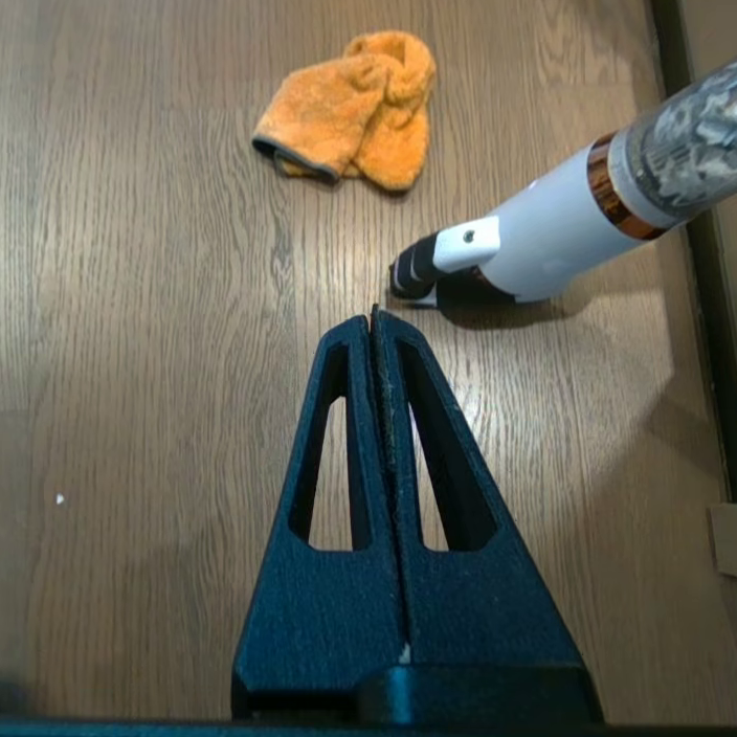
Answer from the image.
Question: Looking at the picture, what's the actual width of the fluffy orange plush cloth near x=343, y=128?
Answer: 15.0 cm wide.

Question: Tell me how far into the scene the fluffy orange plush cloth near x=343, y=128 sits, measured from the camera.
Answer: About 63.9 cm.

